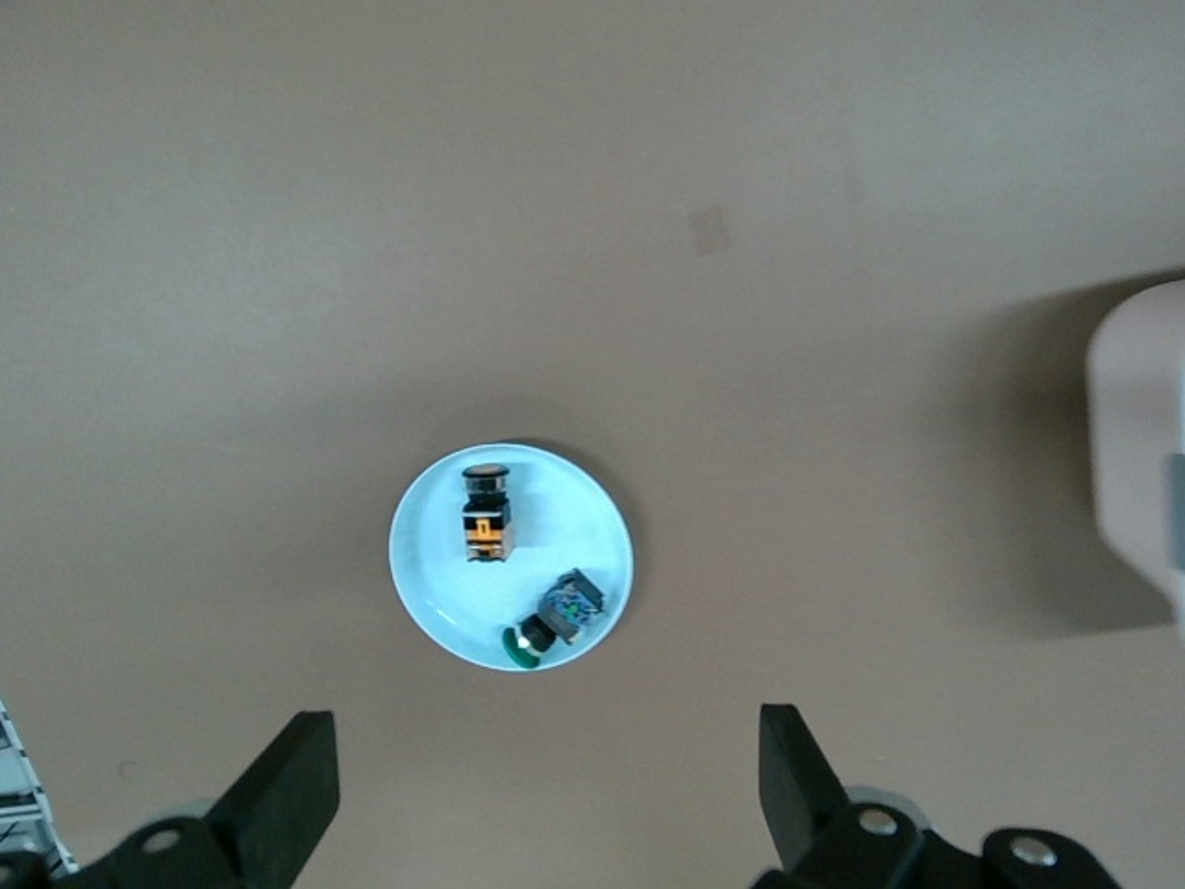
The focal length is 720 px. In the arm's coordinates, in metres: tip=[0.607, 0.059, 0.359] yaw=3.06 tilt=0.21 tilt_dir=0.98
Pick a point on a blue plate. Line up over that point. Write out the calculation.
Blue plate: pixel (569, 526)
Spot straight below the gripper: (636, 400)
Error right in the image ~ -0.051 m
Error up in the image ~ -0.097 m
Image right, in the arm's axes = (cos(yaw), sin(yaw)) = (cos(3.06), sin(3.06)) = (-0.997, 0.082)
Image up, in the arm's axes = (-sin(yaw), cos(yaw)) = (-0.082, -0.997)
Move = error right * image right + error up * image up = -0.051 * (-0.997, 0.082) + (-0.097) * (-0.082, -0.997) = (0.059, 0.093) m
Goal = tip + move = (0.607, 0.059) + (0.059, 0.093) = (0.666, 0.152) m
Length of the move = sqrt(0.059**2 + 0.093**2) = 0.110 m
Lined up before moving (within 0.02 m)? 0.110 >= 0.02, so no
